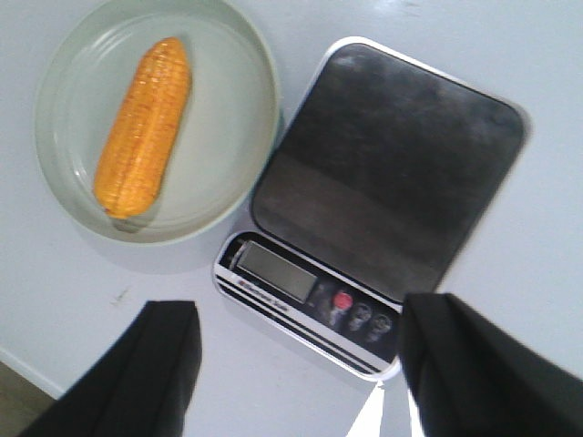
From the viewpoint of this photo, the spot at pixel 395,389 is 0.316 m away.
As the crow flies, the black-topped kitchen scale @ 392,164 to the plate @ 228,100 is 0.136 m.
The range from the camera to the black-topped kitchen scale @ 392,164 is 0.288 m.
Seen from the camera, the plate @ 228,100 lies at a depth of 0.343 m.
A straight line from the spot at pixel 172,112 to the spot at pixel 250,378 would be 0.204 m long.
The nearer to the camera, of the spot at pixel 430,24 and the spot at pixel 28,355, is the spot at pixel 430,24.
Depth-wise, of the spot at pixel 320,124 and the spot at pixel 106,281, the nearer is the spot at pixel 320,124.
